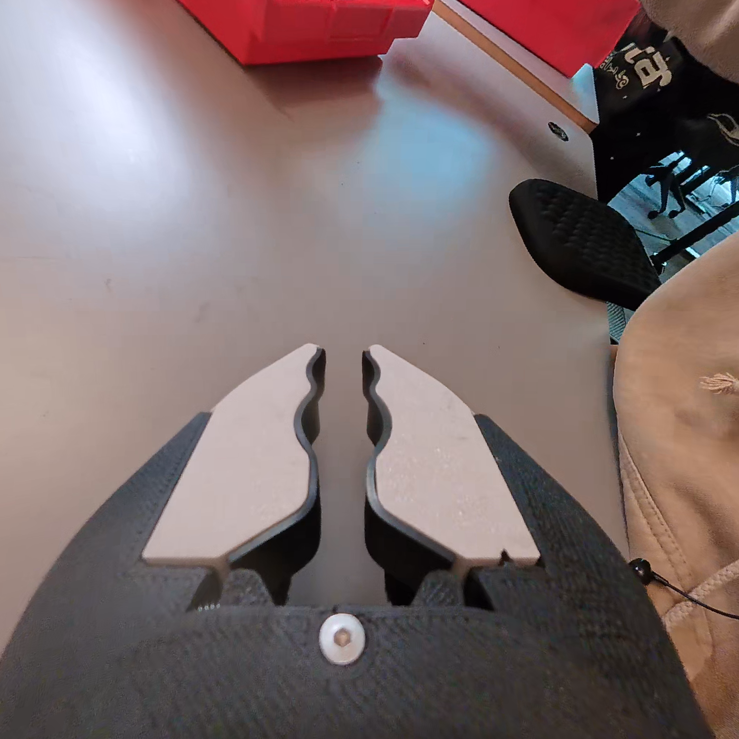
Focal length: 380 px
<question>Say whether the surface at column 663, row 243 is located less than 200 centimetres from the camera that shot this.</question>
<answer>nope</answer>
<question>Please report how much more distance separates the camera from the surface at column 265, row 332 than from the surface at column 553, row 561. Don't use digits.</question>
<answer>twelve centimetres</answer>
<question>Is the surface at column 382, row 555 nearer to the camera than the surface at column 151, row 218, or the other way round?</question>
<answer>the surface at column 382, row 555</answer>
<question>Depth of the surface at column 321, row 491 from the viewer? Don't use digits.</question>
<answer>sixteen centimetres</answer>
<question>What's the depth to the surface at column 195, row 350? Don't use digits.</question>
<answer>seventeen centimetres</answer>
